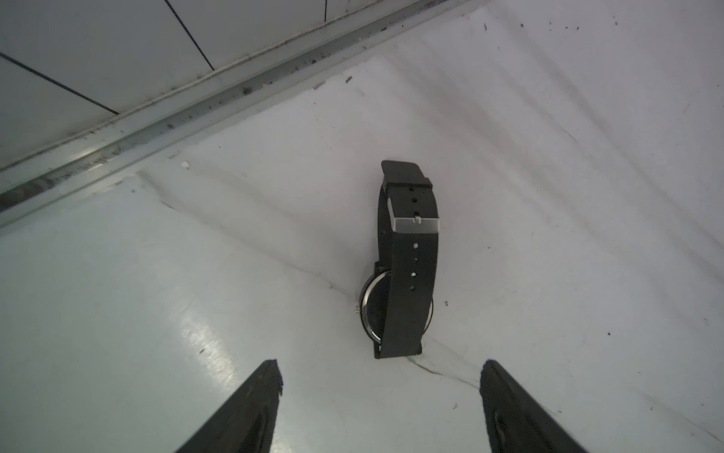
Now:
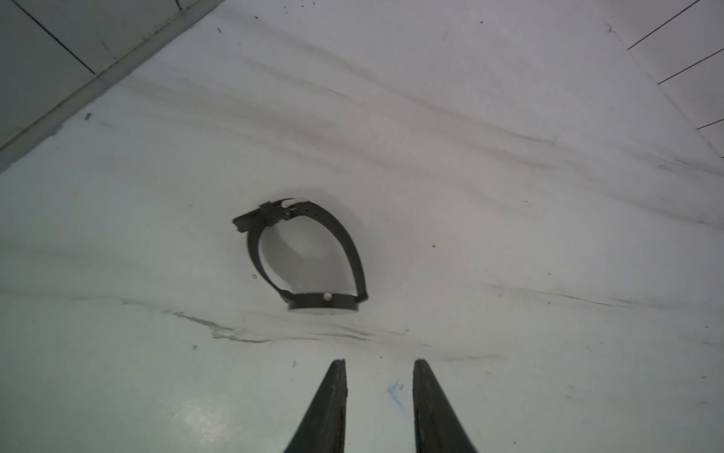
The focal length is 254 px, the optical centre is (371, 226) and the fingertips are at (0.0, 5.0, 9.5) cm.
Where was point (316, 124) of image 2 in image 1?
[544, 162]
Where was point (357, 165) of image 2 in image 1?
[566, 221]
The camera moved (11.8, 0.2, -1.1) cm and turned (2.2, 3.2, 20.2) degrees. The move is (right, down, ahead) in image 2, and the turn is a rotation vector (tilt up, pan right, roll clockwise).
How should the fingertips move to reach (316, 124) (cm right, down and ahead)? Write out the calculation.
Match in image 1: (544, 162)
Lens distortion: small
Without the rotation = (544, 162) rotated by (-2.2, -3.2, -20.2) degrees = (493, 123)
Disparity in x = 493 - 316 = 177 px
Pixels from centre = 493 - 371 = 122 px
Depth = (focal length · move right - pixels from centre · move ahead) / disparity = (254 · 11.8 - 122 · (-1.1)) / 177 = (2997.2 - (-134.2)) / 177 = 3131.4 / 177 = 17.7 cm
Right of the camera ≈ -3.8 cm
Down from the camera ≈ -6.7 cm
Offset = (right, down, depth) - fingertips = (-3.8, -6.7, 17.7) - (0.0, 5.0, 9.5) = (-3.8, -11.7, 8.2) cm
Would the fingertips close on that exact spot? no
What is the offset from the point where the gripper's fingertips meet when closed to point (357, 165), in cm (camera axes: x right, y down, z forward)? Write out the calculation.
Match in image 1: (566, 221)
Lens distortion: small
Without the rotation = (566, 221) rotated by (-2.2, -3.2, -20.2) degrees = (532, 169)
Disparity in x = 532 - 357 = 175 px
Pixels from centre = 532 - 371 = 161 px
Depth = (focal length · move right - pixels from centre · move ahead) / disparity = (254 · 11.8 - 161 · (-1.1)) / 175 = (2997.2 - (-177.1)) / 175 = 3174.3 / 175 = 18.1 cm
Right of the camera ≈ -1.0 cm
Down from the camera ≈ -4.1 cm
Offset = (right, down, depth) - fingertips = (-1.0, -4.1, 18.1) - (0.0, 5.0, 9.5) = (-1.0, -9.1, 8.6) cm
Would the fingertips close on that exact spot? no
